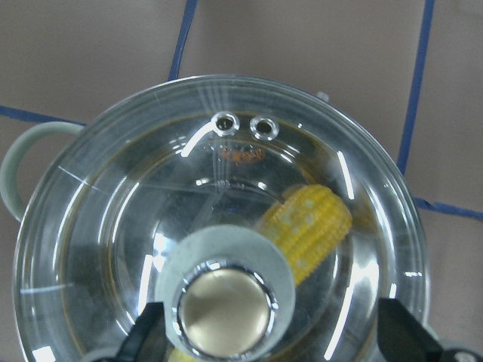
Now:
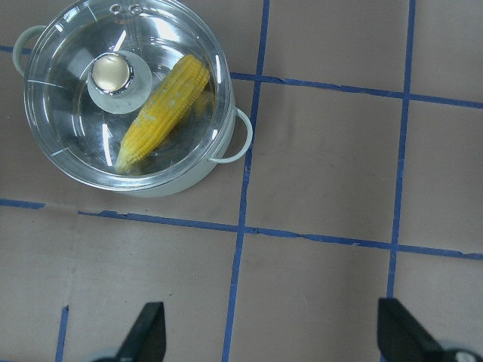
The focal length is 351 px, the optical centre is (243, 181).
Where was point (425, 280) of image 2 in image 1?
out of view
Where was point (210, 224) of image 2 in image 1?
out of view
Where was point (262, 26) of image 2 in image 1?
[406, 115]
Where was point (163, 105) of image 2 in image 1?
hidden
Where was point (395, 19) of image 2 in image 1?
out of view
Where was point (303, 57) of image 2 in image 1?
[465, 172]
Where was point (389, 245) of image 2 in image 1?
out of view
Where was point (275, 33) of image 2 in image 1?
[426, 129]
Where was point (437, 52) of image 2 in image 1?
out of view
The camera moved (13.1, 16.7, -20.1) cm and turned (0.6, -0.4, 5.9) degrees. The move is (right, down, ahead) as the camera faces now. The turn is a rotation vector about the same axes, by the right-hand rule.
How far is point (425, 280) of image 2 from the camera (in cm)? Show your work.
Same point in image 1: out of view, so can't triangulate
Estimated depth ≈ 53.5 cm
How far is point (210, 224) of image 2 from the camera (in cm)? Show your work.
Same point in image 1: out of view, so can't triangulate
Estimated depth ≈ 53.6 cm
